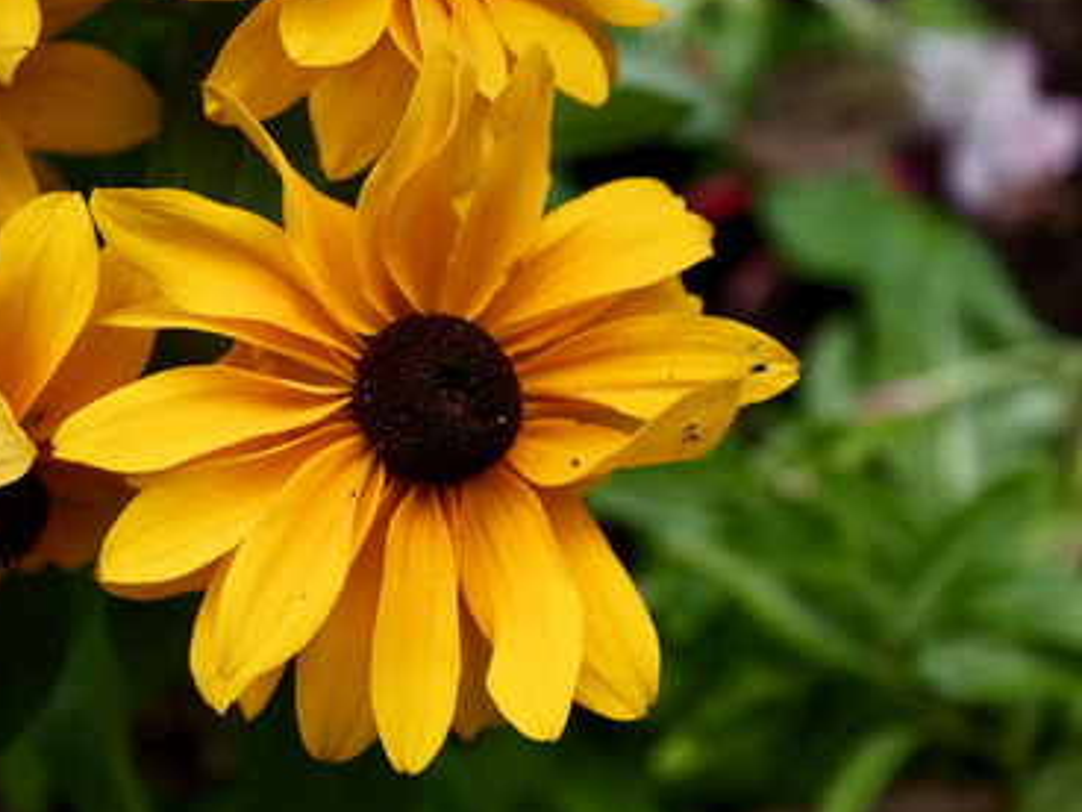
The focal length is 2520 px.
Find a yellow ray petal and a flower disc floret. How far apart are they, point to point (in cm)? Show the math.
Yellow ray petal: pixel (416, 634), depth ≈ 29.3 cm
Flower disc floret: pixel (436, 398), depth ≈ 30.1 cm
Gap in the image plane ≈ 2.7 cm
Depth gap = 30.1 - 29.3 = 0.8 cm
Total distance = sqrt(gap in the image plane^2 + depth gap^2) = sqrt(2.7^2 + 0.8^2) = 2.8 cm
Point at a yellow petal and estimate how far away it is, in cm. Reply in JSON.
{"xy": [189, 416], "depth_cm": 28.9}
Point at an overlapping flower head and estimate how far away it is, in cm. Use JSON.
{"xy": [413, 425], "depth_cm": 30.5}
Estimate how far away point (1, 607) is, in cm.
34.4
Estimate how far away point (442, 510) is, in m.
0.31
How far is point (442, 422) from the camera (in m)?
0.30
